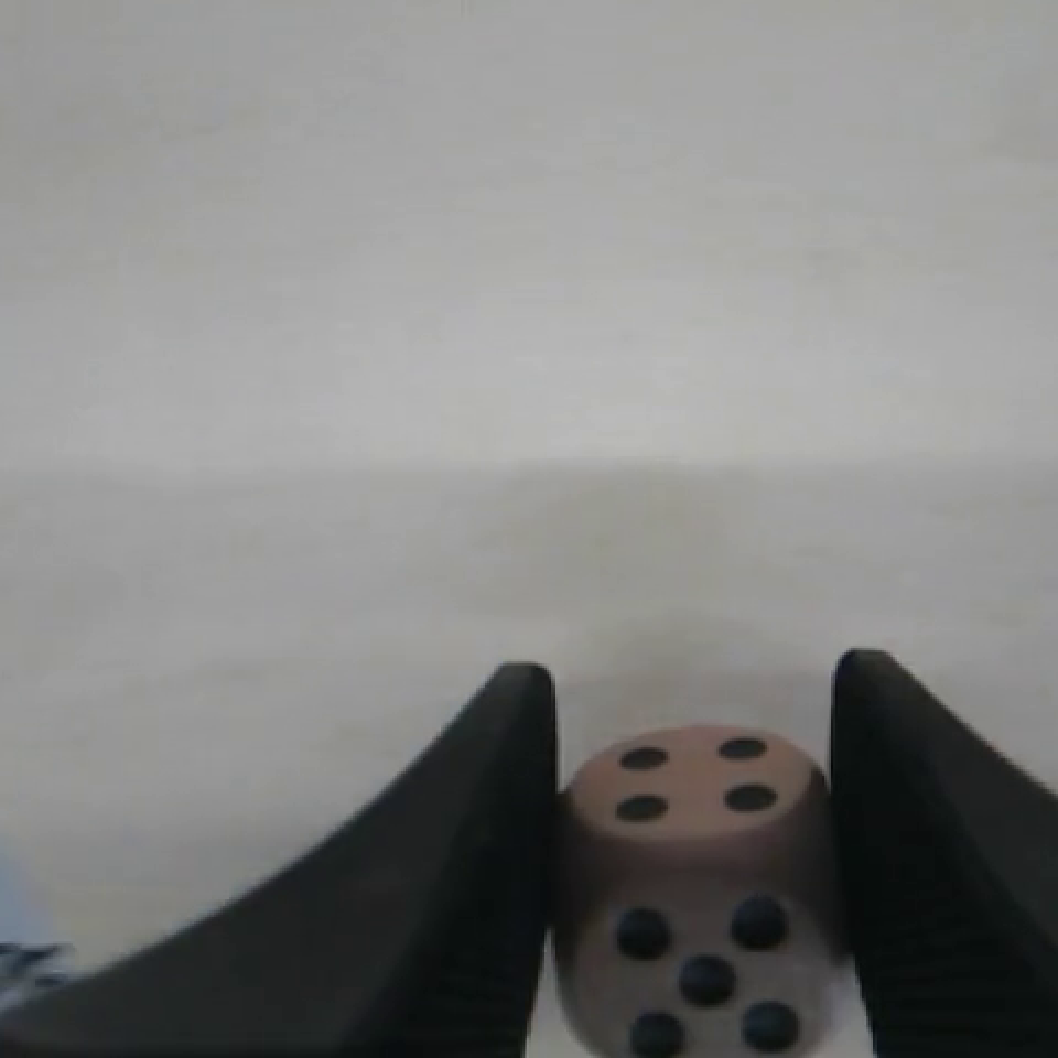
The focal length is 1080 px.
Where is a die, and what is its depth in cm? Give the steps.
Pixel: (699, 920)
Opposite edges: (556, 891), (836, 891)
Size in the image = 836 - 556 = 280 px
True size ≈ 2.8 cm
Depth = focal length × true size / size in the image = 1080 × 2.8 / 280 = 10.8 cm
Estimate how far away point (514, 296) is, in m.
0.190
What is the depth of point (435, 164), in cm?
19.0
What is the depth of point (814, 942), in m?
0.105
